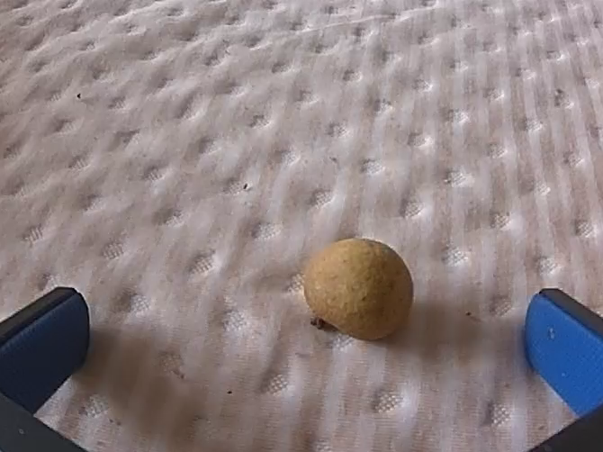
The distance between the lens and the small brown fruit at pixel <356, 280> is fourteen centimetres.
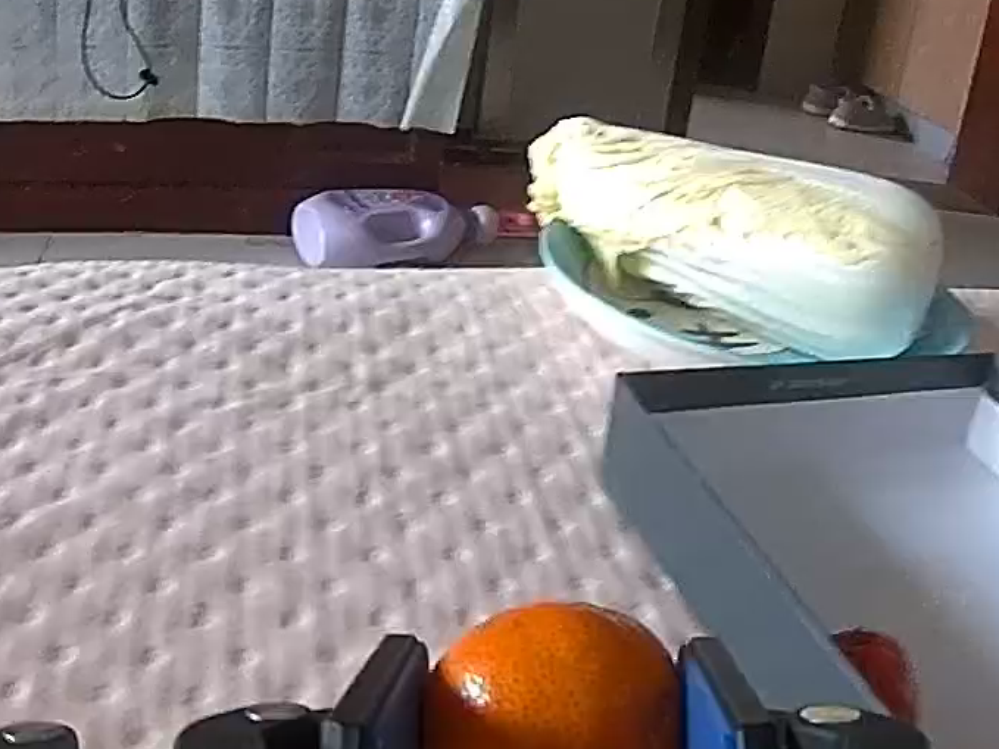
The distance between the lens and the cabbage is forty-five centimetres.
